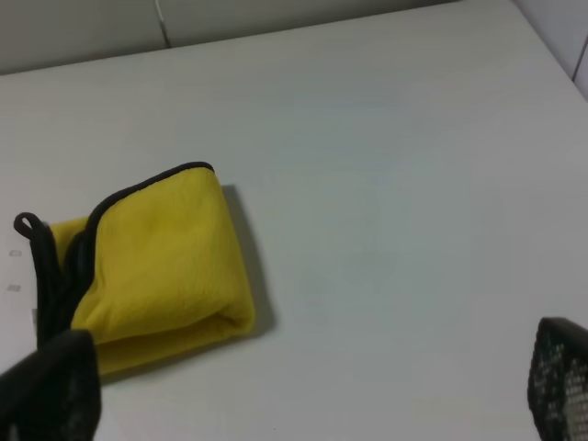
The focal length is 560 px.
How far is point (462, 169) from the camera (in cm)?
53.0
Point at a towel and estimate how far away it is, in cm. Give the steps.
Location: (145, 273)
Edge pixels: (38, 301), (237, 242)
Span in pixels = √((237 - 38)² + (301 - 242)²) = 208 px
True span ≈ 15.6 cm
Distance = focal length · true span / span in pixels = 560 · 15.6 / 208 = 42.0 cm
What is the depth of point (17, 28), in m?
0.67
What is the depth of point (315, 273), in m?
0.46
